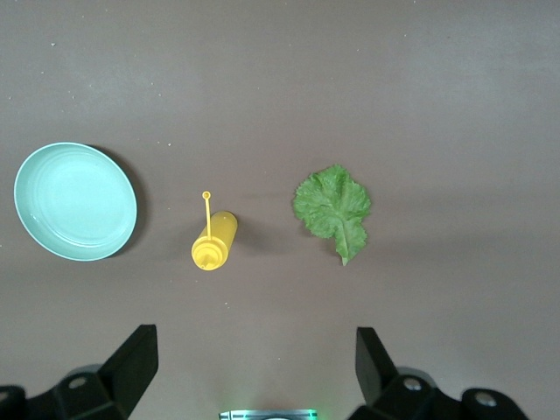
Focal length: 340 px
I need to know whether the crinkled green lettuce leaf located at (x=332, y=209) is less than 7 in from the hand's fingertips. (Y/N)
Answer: N
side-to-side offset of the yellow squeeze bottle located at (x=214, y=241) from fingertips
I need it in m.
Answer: left: 0.074 m
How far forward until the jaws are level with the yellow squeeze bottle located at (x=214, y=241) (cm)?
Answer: 28.0 cm
